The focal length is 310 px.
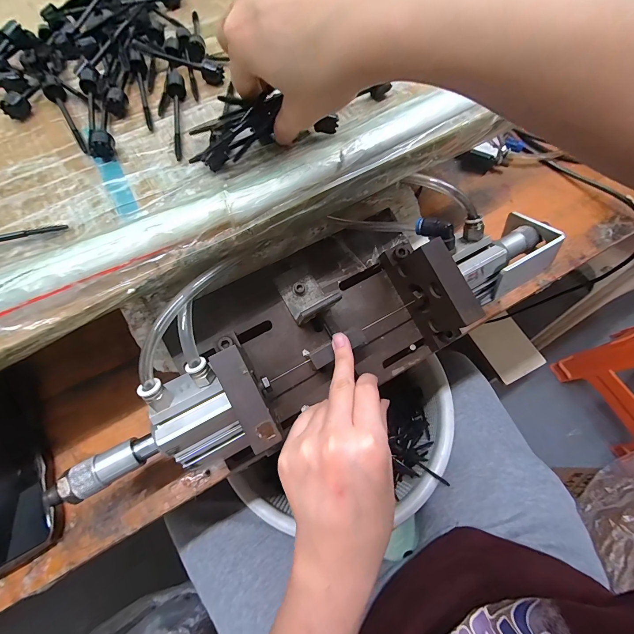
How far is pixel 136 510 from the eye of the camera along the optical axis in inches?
10.35

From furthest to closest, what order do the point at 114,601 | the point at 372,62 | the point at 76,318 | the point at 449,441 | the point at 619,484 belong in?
the point at 114,601 → the point at 619,484 → the point at 449,441 → the point at 76,318 → the point at 372,62

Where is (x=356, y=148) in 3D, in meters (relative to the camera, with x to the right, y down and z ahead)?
(0.029, -0.123, 0.228)

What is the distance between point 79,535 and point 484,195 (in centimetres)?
55.9

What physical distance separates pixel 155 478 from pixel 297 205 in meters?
0.259

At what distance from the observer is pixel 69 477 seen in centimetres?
20.8

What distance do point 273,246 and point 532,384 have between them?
108.3 cm

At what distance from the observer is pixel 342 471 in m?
0.176

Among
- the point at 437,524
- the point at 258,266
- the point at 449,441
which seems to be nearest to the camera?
the point at 258,266

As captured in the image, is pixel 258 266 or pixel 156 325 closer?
pixel 156 325

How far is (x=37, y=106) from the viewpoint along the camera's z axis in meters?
0.261

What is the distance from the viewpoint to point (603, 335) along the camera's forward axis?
1110 millimetres

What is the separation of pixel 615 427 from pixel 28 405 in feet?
4.540

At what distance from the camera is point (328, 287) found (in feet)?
0.968

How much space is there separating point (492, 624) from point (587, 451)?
0.986 metres

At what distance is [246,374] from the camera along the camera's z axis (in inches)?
8.09

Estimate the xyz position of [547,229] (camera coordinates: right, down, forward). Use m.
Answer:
(0.211, -0.080, 0.285)

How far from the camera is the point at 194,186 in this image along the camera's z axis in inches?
8.93

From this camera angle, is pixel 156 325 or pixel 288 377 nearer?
pixel 156 325

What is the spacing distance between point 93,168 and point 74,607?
3.865 ft

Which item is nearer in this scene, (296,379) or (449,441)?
(296,379)

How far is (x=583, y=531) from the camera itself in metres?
0.372

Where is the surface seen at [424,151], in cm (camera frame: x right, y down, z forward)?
(8.5, -13.2, 24.9)
